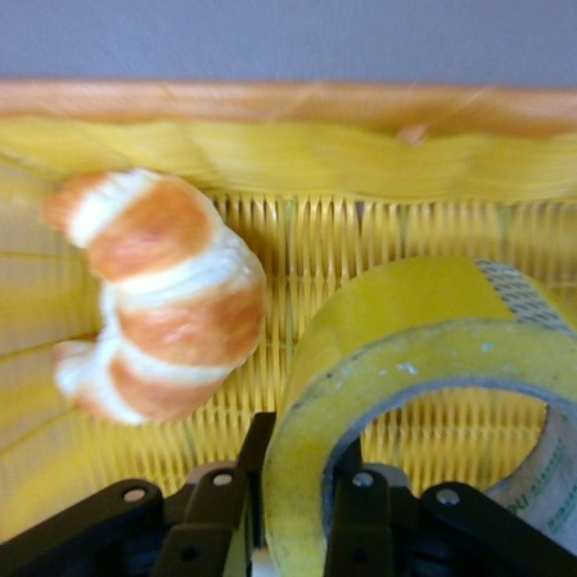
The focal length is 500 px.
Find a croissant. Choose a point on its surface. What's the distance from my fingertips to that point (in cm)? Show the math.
Where the fingertips would meet: pixel (304, 462), depth ≈ 16.4 cm
Croissant: pixel (163, 294), depth ≈ 16.2 cm
Ahead = object depth - fingertip depth = 16.2 - 16.4 = -0.2 cm
Right of the fingertips ≈ -4.6 cm
Down from the fingertips ≈ -5.5 cm
Distance = √(ahead² + right² + down²) = √((-0.2)² + (-4.6)² + (-5.5)²) = 7.2 cm
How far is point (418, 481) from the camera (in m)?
0.234
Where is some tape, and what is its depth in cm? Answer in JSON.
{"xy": [499, 359], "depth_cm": 10.9}
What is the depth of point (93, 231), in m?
0.164
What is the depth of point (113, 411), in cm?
18.6
